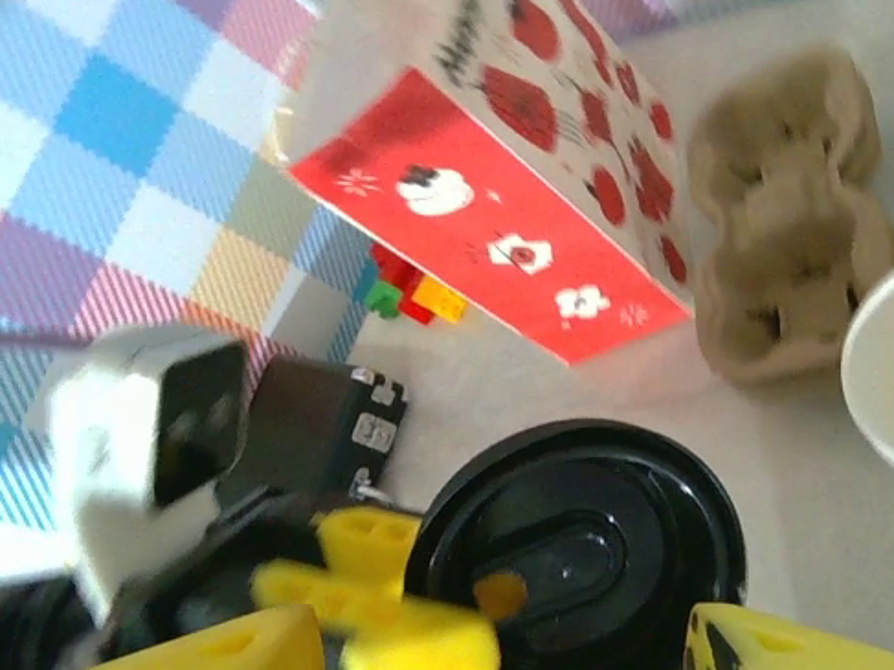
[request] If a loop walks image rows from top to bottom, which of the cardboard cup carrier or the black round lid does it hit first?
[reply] the cardboard cup carrier
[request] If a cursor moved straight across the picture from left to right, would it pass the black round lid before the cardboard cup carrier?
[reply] yes
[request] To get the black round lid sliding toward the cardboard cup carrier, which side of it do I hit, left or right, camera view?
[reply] left
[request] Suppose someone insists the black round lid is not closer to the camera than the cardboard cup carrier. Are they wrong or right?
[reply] wrong
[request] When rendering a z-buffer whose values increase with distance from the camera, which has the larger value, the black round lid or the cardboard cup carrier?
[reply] the cardboard cup carrier
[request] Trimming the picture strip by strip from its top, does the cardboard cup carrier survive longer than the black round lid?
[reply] no
